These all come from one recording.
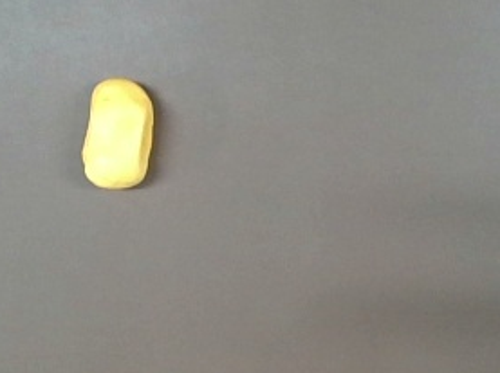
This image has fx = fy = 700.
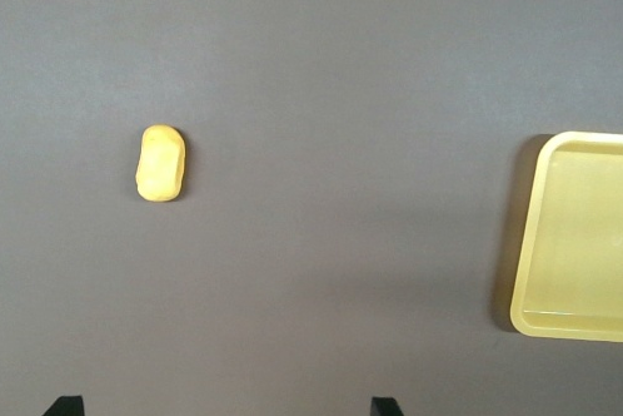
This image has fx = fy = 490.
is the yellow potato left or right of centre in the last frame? left
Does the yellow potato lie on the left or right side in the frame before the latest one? left
